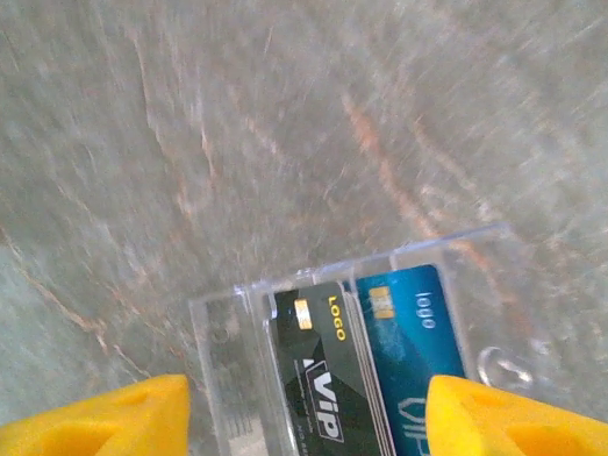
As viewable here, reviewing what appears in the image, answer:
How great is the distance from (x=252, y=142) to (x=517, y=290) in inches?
6.56

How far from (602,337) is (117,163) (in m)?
0.282

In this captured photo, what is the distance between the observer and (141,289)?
0.687ft

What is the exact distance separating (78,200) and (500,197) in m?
0.222

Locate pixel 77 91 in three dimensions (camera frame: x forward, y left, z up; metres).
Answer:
(0.217, 0.108, 0.065)

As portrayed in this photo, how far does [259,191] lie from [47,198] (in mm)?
97

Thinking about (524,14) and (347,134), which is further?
(524,14)

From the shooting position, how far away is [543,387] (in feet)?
0.808

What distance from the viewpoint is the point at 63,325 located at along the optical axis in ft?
0.656

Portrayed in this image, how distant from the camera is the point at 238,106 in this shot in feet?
0.764

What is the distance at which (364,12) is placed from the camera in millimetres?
258

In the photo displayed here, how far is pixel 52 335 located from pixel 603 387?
0.950ft

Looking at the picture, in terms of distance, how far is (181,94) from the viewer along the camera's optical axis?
0.227 meters

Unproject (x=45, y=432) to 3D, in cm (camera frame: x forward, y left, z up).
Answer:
(6.9, 3.9, -3.1)

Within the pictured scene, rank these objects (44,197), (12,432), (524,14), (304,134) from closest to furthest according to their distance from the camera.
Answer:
(12,432) < (44,197) < (304,134) < (524,14)

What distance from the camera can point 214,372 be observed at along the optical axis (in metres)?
0.210

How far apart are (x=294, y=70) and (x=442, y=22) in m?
0.099

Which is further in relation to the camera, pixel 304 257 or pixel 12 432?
pixel 304 257

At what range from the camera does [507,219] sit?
258mm

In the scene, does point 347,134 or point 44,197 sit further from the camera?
point 347,134

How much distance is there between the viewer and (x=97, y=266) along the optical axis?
8.14 inches

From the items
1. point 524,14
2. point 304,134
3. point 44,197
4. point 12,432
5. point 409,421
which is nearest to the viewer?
point 12,432

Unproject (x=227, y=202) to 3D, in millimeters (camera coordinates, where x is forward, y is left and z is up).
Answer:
(224, 38, 12)
